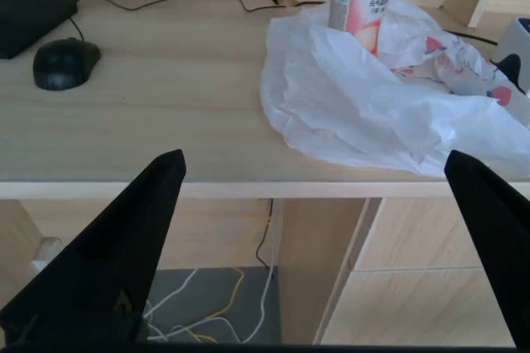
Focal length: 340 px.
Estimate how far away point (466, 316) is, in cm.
53.1
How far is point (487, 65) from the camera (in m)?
0.398
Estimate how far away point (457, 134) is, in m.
0.240
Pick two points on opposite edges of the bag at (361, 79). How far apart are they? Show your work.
Real size ≈ 28.6 cm
Opposite edges: (264, 68), (529, 100)
Size in the image = sqrt((529 - 264)^2 + (100 - 68)^2) = 267 px
